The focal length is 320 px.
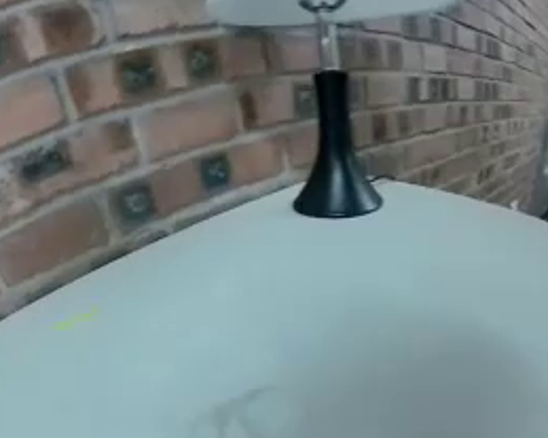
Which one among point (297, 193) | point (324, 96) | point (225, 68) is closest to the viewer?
point (324, 96)

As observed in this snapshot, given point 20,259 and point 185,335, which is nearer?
point 185,335

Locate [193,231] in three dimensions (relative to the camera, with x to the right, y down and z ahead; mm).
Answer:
(-86, 11, 347)

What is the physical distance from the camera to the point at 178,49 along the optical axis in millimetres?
329

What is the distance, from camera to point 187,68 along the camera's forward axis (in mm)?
338

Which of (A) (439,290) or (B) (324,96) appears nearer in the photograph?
(A) (439,290)

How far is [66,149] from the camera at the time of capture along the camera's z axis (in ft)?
0.89

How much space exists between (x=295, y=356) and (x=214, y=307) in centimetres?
7.4

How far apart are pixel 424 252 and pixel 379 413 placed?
15.9 cm

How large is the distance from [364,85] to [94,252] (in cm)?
46.1

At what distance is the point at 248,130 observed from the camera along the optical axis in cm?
40.1

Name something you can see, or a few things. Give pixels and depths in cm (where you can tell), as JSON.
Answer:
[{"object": "table", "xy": [485, 381], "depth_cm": 12.9}, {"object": "tissue", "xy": [235, 434]}]

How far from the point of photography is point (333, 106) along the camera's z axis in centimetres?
32.8

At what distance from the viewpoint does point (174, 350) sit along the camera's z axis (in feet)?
0.56

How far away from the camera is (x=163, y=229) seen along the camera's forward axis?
0.35 metres

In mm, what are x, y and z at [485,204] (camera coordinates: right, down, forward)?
(232, -29, 345)

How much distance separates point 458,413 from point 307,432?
0.07 m

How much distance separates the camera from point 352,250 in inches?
10.42
